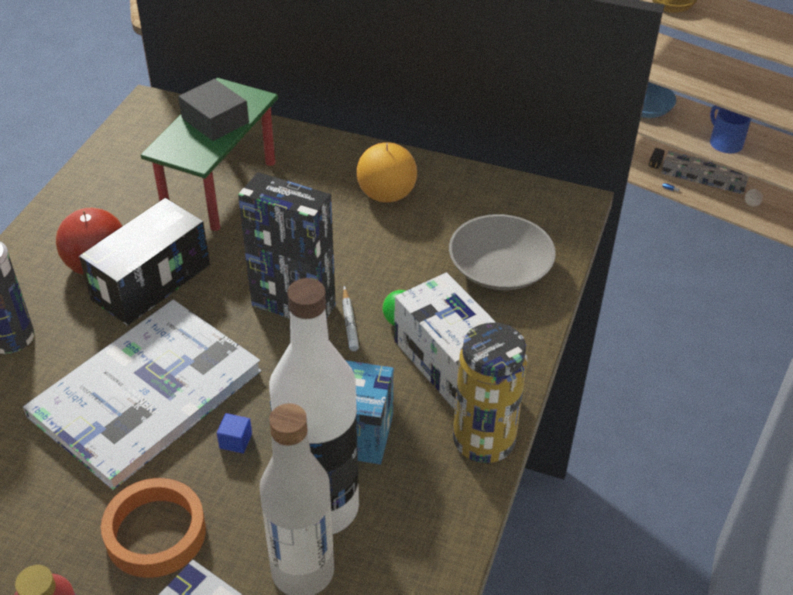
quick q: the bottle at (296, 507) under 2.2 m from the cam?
yep
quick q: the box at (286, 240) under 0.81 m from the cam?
nope
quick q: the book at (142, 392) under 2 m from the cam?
yep
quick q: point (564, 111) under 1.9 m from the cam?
yep
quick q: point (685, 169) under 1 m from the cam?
nope
